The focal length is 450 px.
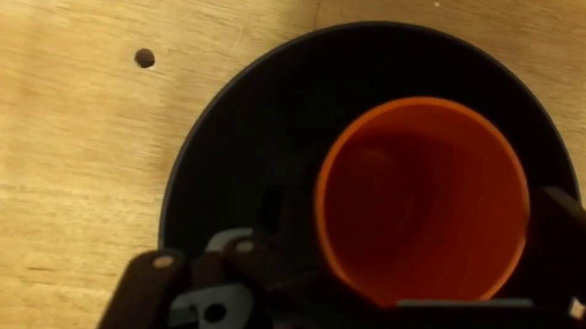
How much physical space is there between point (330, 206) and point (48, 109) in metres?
0.144

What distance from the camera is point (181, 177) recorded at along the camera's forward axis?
0.555 ft

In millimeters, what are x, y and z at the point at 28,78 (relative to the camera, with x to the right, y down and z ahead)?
(-125, -41, 224)

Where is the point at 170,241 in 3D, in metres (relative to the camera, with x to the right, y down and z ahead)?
(-0.044, 0.028, 0.170)

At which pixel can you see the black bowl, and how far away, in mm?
[238, 133], 189 mm

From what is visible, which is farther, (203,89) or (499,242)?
(203,89)

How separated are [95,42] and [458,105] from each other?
17.4 cm

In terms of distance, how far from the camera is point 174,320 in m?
0.096

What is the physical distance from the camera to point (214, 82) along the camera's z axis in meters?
0.232

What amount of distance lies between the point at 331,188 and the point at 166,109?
9.1 cm

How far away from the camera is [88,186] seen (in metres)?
0.228

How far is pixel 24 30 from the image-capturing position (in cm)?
22.4

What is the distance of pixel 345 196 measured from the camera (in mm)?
229

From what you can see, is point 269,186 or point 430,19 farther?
point 430,19

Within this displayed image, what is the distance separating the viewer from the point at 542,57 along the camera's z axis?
252 mm

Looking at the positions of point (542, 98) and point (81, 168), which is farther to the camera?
point (542, 98)

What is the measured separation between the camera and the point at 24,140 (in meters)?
0.224

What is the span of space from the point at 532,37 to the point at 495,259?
15.6 cm
